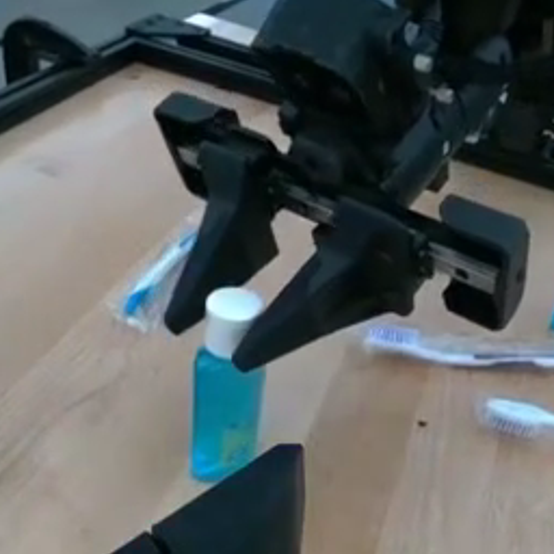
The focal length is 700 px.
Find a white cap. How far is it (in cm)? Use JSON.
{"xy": [232, 304], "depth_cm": 26.7}
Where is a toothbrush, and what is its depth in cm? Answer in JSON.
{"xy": [511, 416], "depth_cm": 37.5}
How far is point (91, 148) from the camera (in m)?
0.51
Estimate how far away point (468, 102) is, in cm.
31.4
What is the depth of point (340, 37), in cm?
24.6
